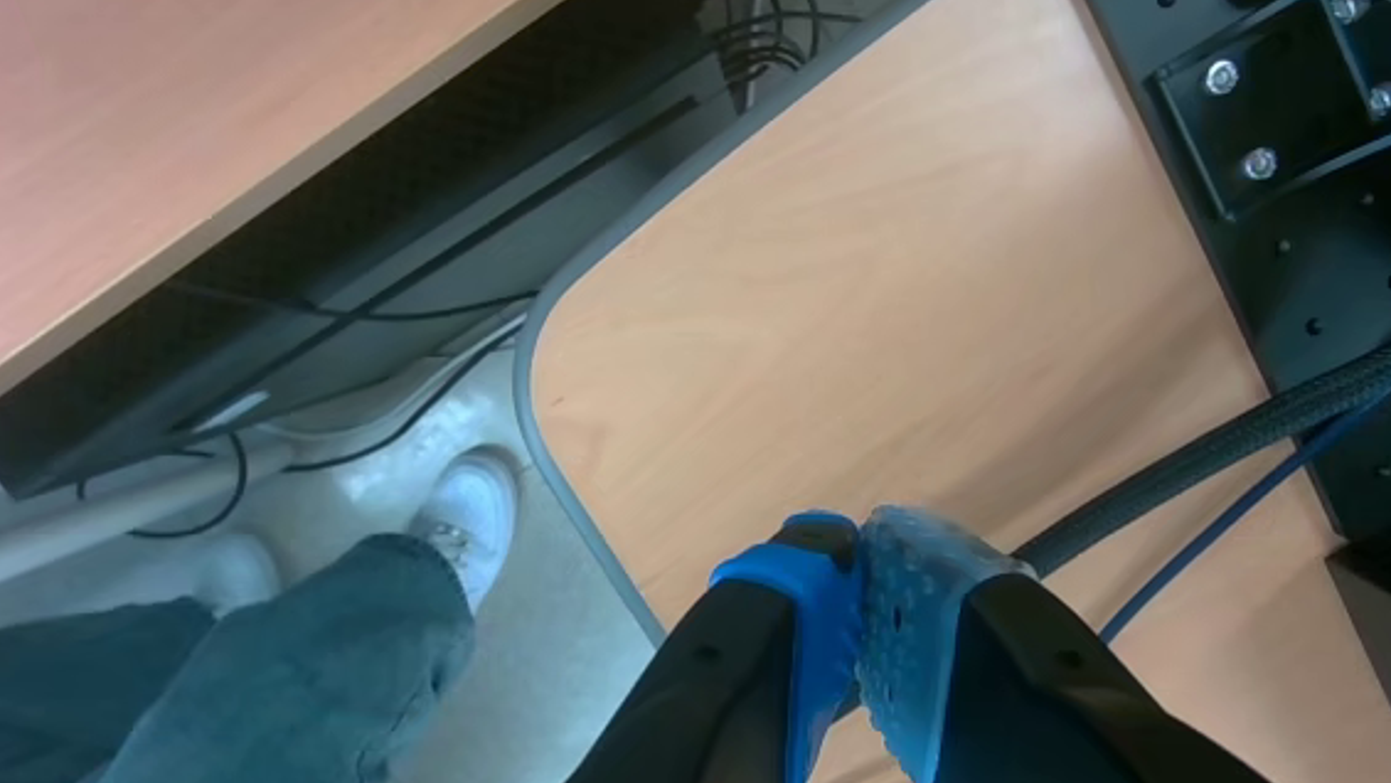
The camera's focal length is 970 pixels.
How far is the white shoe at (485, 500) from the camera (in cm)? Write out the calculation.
Actual span: about 12.7 cm
Edge pixels: (447, 560), (509, 465)
Span in pixels = sqrt((509 - 447)^2 + (560 - 465)^2) = 113 px
Depth = focal length * actual span / span in pixels = 970 * 12.7 / 113 = 109.0 cm
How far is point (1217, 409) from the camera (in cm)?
35.2
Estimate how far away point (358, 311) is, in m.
0.588
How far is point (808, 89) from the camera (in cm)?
32.7
